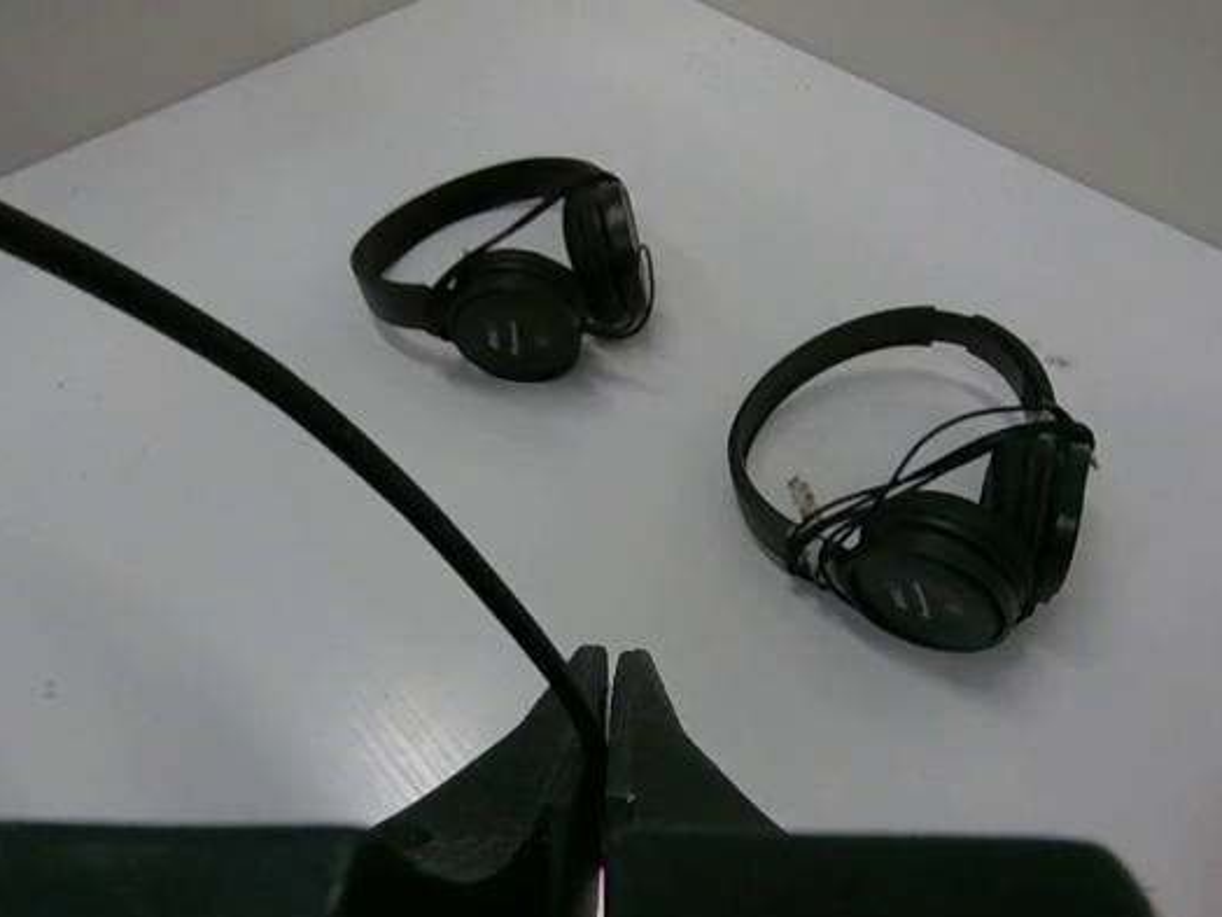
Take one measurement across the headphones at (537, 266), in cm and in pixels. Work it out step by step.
Actual size ≈ 13.6 cm
Opposite edges: (383, 320), (634, 233)
Size in pixels = √((634 - 383)² + (320 - 233)²) = 266 px
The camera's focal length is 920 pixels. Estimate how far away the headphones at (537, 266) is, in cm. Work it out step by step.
Depth = focal length × actual size / size in pixels = 920 × 13.6 / 266 = 47.0 cm
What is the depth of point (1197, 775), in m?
0.346
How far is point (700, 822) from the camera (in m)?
0.078
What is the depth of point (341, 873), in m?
0.033
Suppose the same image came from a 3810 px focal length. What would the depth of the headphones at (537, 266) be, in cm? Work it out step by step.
Depth = focal length × actual size / size in pixels = 3810 × 13.6 / 266 = 194.8 cm
